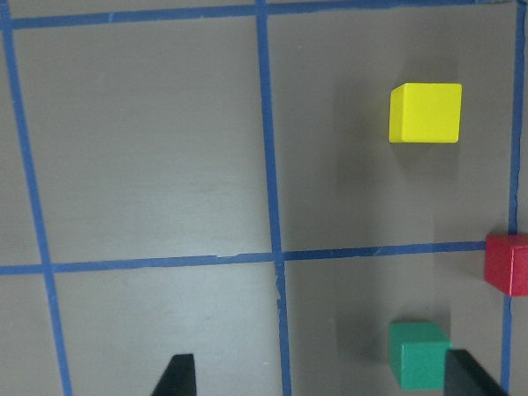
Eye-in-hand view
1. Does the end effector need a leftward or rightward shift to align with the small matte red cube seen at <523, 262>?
Right
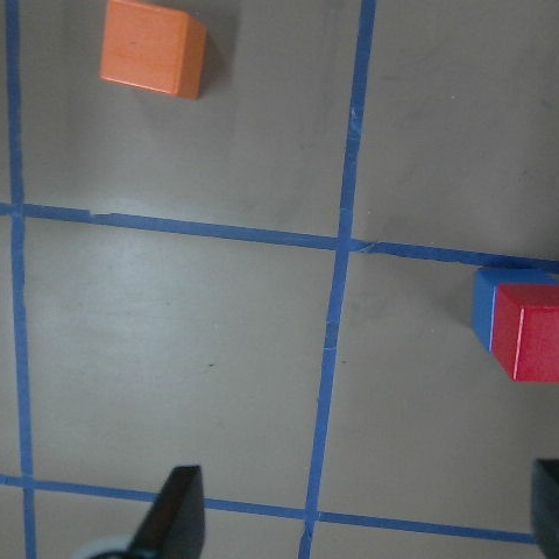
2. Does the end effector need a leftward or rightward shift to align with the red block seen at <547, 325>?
Right
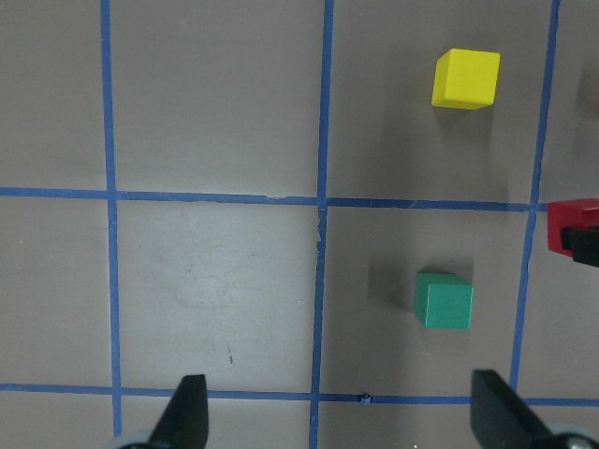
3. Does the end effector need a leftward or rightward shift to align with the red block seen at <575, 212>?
Right
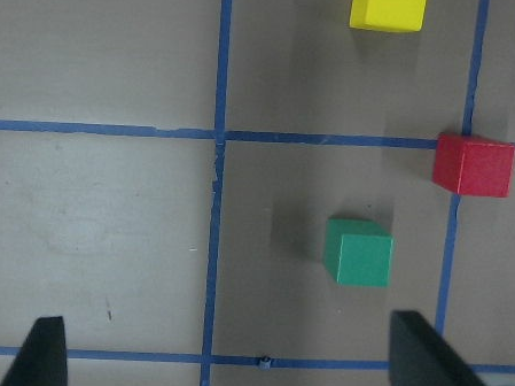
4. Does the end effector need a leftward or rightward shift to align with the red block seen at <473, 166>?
Right
